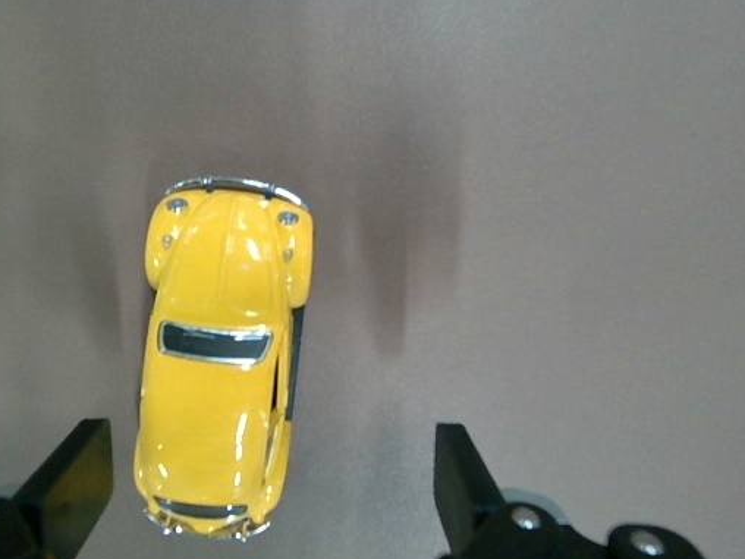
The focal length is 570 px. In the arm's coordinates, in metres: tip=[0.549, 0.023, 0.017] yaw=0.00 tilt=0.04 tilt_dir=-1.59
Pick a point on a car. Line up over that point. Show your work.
Car: at (222, 373)
Going straight down, the gripper lands at: (278, 436)
Offset right in the image ≈ -0.013 m
Offset up in the image ≈ 0.026 m
Image right, in the arm's axes = (cos(yaw), sin(yaw)) = (cos(0.00), sin(0.00)) = (1.000, 0.000)
Image up, in the arm's axes = (-sin(yaw), cos(yaw)) = (0.000, 1.000)
Move = offset right * image right + offset up * image up = -0.013 * (1.000, 0.000) + 0.026 * (0.000, 1.000) = (-0.013, 0.026) m
Target = tip + move = (0.549, 0.023) + (-0.013, 0.026) = (0.536, 0.049) m
Length of the move = sqrt((-0.013)^2 + 0.026^2) = 0.029 m
Already lined up (within 0.02 m)? 0.029 >= 0.02, so no
